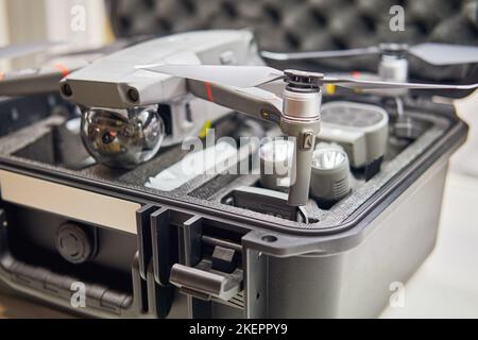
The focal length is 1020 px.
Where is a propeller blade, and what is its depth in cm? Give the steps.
Pixel: (220, 73)
Opposite edges: (135, 67), (283, 77)
Size in the image = sqrt((283 - 135)**2 + (77 - 67)**2) = 148 px
True size ~ 9.9 cm
Distance = focal length * true size / size in the image = 1020 * 9.9 / 148 = 68.2 cm
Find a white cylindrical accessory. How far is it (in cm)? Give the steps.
Pixel: (329, 174)
Opposite edges: (328, 202), (330, 148)
Size in the image = sqrt((330 - 328)**2 + (202 - 148)**2) = 54 px
True size ~ 4.0 cm
Distance = focal length * true size / size in the image = 1020 * 4.0 / 54 = 75.6 cm
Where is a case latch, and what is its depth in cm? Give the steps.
Pixel: (210, 276)
Opposite edges: (171, 282), (241, 271)
Size in the image = sqrt((241 - 171)**2 + (282 - 271)**2) = 71 px
True size ~ 4.8 cm
Distance = focal length * true size / size in the image = 1020 * 4.8 / 71 = 69.0 cm
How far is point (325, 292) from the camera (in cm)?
71.5
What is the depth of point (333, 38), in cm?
105.2
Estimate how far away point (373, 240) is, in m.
0.741
